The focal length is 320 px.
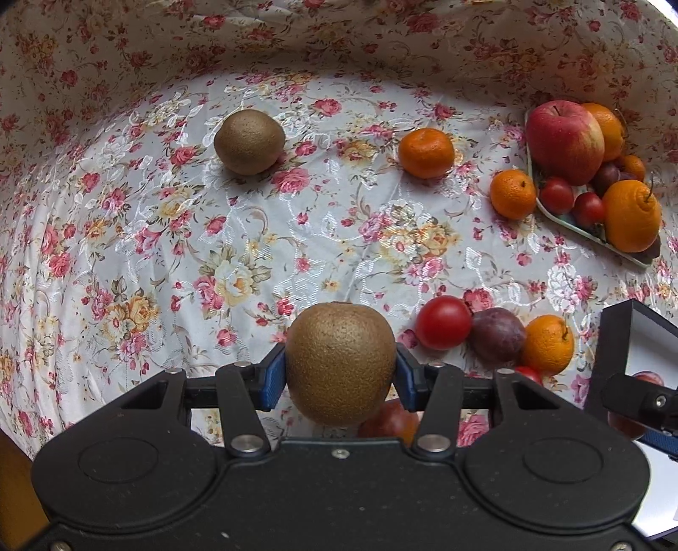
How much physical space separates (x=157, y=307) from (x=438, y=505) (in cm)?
21.8

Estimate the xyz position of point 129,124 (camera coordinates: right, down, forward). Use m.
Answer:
(-0.232, -0.165, 0.258)

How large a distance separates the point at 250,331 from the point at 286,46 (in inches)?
11.30

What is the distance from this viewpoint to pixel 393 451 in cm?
5.8

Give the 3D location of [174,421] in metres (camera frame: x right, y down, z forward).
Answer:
(-0.040, 0.035, 0.062)

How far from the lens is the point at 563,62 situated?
0.200m

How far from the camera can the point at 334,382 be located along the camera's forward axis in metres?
0.113

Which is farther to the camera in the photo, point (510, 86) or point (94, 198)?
point (510, 86)

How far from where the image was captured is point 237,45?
26.6 centimetres

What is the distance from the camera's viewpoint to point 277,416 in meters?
0.182

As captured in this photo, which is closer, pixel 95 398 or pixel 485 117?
pixel 95 398

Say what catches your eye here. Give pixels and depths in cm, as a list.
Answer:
- kiwi [340, 364]: 11.4 cm

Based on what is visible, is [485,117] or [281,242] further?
[485,117]

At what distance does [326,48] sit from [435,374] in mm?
329

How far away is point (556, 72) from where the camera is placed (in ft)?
0.702

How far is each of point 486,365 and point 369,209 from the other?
0.455 ft

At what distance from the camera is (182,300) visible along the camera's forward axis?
20.1 centimetres

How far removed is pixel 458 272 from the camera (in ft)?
0.703
